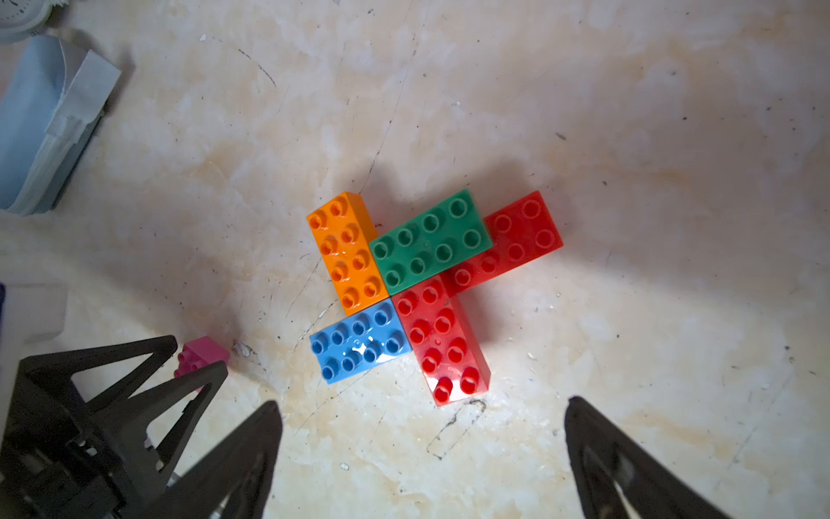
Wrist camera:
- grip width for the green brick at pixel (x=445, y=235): 1.2 in
